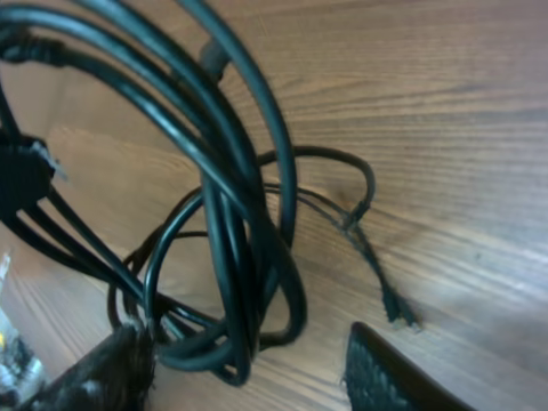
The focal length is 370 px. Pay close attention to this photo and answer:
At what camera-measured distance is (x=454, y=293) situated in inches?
11.81

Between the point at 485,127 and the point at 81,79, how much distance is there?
0.776 m

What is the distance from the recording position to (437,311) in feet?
0.999

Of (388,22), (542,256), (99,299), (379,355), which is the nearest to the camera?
(379,355)

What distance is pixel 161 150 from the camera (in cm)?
55.8

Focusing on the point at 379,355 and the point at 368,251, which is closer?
the point at 379,355

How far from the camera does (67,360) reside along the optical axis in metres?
0.594

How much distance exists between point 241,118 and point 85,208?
0.372 metres

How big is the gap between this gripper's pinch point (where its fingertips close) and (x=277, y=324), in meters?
0.303

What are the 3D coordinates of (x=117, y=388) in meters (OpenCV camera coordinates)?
(-0.029, 0.034, 0.066)

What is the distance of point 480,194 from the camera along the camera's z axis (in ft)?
0.997

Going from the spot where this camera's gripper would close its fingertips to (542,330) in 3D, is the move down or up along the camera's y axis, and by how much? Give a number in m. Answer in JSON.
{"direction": "down", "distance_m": 0.053}

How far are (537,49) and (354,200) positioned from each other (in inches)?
7.37

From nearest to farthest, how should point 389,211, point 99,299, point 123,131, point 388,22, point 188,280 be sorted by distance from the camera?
point 389,211
point 388,22
point 188,280
point 99,299
point 123,131

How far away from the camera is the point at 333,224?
372mm

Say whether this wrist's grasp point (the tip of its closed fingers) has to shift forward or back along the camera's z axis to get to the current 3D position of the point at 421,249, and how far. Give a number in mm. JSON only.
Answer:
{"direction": "forward", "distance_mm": 226}

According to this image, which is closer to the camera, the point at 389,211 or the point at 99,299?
the point at 389,211

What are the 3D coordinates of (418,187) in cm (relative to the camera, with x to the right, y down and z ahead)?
(12.7, -1.6, 33.3)

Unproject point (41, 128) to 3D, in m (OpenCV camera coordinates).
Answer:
(-0.545, -0.181, 0.835)

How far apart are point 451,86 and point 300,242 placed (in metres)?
0.201

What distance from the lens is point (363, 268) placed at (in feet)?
1.134

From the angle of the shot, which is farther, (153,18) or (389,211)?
(153,18)

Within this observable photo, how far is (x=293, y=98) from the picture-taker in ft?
1.414

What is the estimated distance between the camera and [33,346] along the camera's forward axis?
0.667 meters

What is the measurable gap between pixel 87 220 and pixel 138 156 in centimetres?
16.3

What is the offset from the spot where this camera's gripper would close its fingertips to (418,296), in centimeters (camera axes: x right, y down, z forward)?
(12.5, 4.1, 22.0)

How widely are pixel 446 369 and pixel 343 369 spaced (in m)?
0.087
